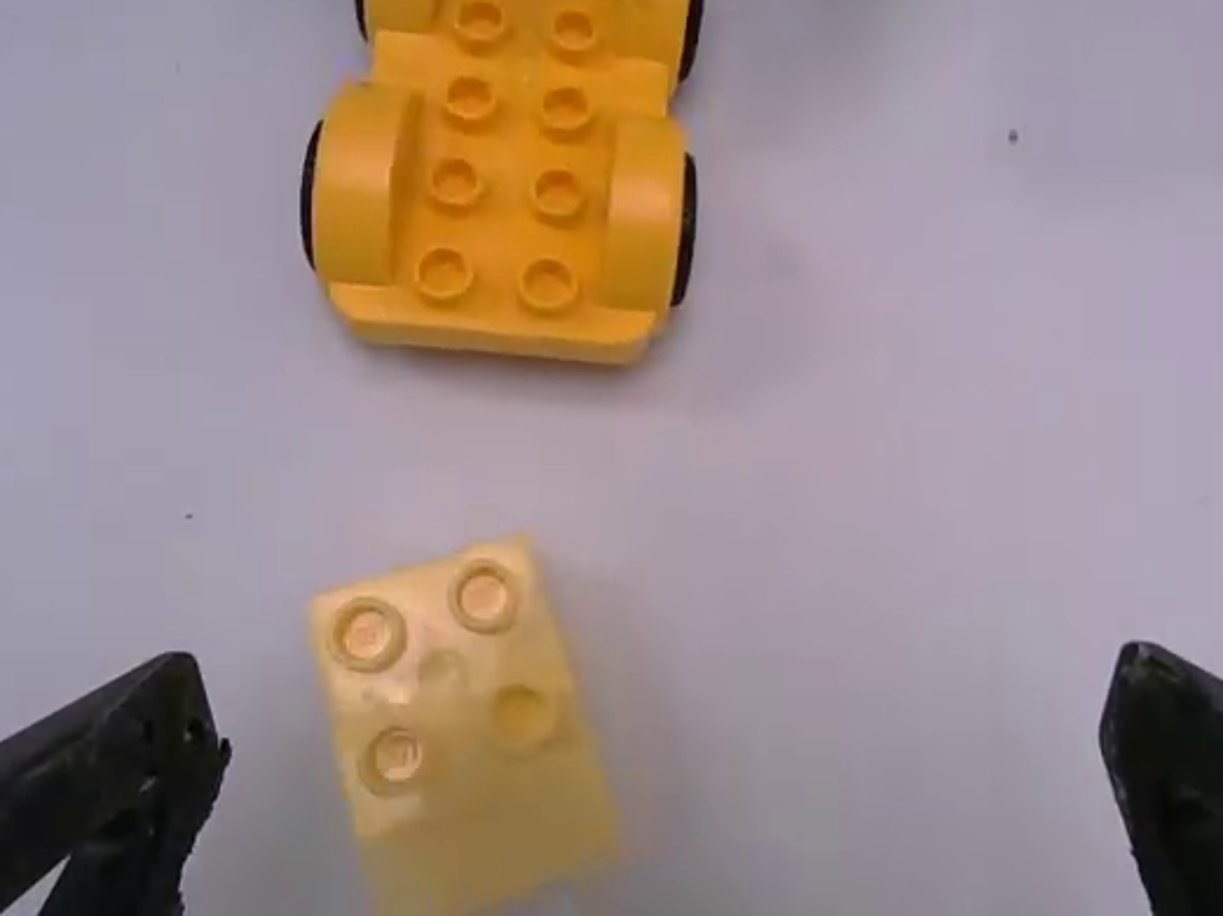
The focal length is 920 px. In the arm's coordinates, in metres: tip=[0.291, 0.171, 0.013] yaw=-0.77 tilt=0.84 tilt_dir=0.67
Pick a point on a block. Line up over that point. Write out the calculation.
Block: at (462, 739)
Where the gripper would land: (615, 711)
Gap right in the picture ≈ -0.022 m
Gap up in the picture ≈ -0.003 m
Picture right, in the arm's axes = (cos(yaw), sin(yaw)) = (cos(-0.77), sin(-0.77)) = (0.718, -0.696)
Picture up, in the arm's axes = (-sin(yaw), cos(yaw)) = (0.696, 0.718)
Move = gap right · picture right + gap up · picture up = -0.022 · (0.718, -0.696) + (-0.003) · (0.696, 0.718) = (-0.018, 0.013) m
Target = tip + move = (0.291, 0.171) + (-0.018, 0.013) = (0.273, 0.184) m
Length of the move = √((-0.018)² + 0.013²) = 0.022 m
Already lined up (within 0.02 m)? 0.022 ≥ 0.02, so no
